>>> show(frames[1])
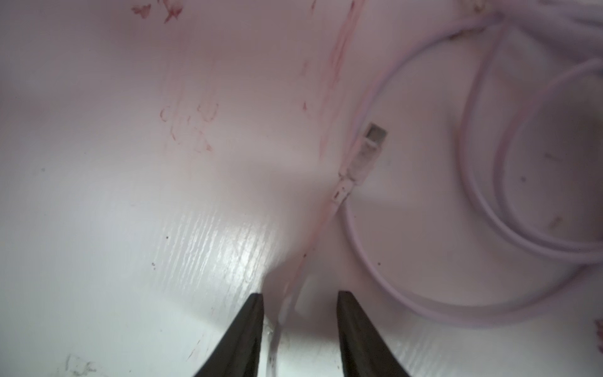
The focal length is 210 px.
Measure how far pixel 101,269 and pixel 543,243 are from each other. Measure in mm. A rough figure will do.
206

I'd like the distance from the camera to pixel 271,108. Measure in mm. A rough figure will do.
95

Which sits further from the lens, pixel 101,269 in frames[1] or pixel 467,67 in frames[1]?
pixel 101,269 in frames[1]

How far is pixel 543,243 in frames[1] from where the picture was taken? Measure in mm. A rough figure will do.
88

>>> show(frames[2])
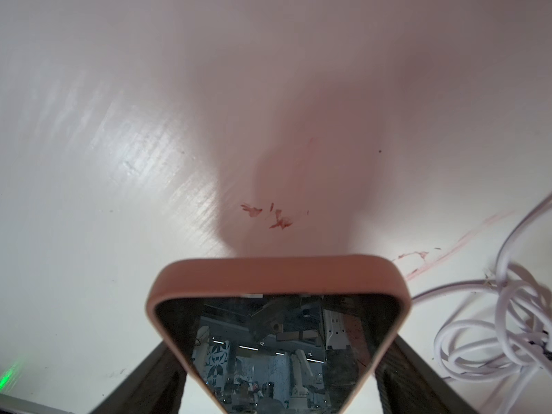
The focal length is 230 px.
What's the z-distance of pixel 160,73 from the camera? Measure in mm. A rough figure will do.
81

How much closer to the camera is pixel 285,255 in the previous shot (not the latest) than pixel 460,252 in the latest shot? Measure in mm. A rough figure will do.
23

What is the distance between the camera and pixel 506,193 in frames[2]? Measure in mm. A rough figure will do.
104

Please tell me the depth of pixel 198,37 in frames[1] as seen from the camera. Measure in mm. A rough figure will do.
97

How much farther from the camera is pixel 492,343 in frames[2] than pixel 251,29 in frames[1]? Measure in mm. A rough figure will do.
69

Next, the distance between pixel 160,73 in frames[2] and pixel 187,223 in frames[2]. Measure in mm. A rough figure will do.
60

